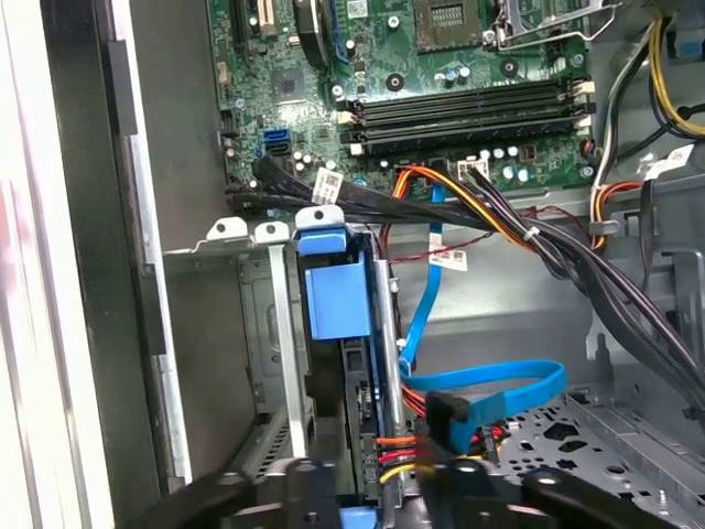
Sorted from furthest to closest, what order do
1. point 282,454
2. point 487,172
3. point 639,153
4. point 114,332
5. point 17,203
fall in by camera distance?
1. point 17,203
2. point 639,153
3. point 487,172
4. point 282,454
5. point 114,332

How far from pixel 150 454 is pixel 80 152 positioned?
0.342 feet

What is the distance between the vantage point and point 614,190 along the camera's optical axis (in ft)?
0.864

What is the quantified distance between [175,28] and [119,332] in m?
0.172

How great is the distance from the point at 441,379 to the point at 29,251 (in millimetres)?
322

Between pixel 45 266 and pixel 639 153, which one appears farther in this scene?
pixel 45 266

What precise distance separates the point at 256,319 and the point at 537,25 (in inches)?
10.79

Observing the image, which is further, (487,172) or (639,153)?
(639,153)

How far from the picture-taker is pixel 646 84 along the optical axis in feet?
0.934

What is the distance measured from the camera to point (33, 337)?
0.335 meters

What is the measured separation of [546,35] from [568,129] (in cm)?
6.2

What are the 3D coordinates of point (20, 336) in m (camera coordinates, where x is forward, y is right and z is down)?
(0.336, -0.256, 0.052)

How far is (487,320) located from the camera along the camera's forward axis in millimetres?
313

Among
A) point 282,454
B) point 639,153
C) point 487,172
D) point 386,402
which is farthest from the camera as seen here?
point 639,153

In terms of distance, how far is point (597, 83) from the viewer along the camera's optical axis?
0.951 ft

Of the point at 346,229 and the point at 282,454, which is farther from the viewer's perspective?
the point at 282,454

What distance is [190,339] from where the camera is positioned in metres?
0.213

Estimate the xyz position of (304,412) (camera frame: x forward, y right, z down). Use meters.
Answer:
(0.167, -0.017, 0.055)

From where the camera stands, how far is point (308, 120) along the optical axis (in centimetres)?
29.4

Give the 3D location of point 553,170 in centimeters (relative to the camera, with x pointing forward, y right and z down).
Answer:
(28.7, 13.5, -6.6)

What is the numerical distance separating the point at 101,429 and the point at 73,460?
0.250 m

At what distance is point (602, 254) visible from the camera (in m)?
0.265

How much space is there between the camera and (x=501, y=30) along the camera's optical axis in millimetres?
281
